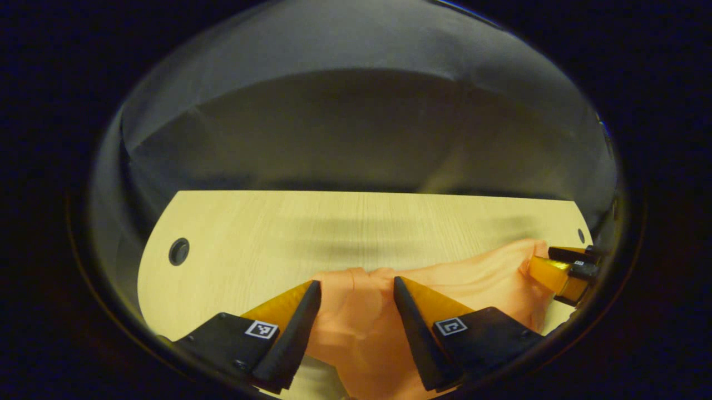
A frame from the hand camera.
The distance between the lens and pixel column 261, row 312 is 8.3 centimetres.
The range from the camera to pixel column 258, row 311 is 8.3 centimetres.
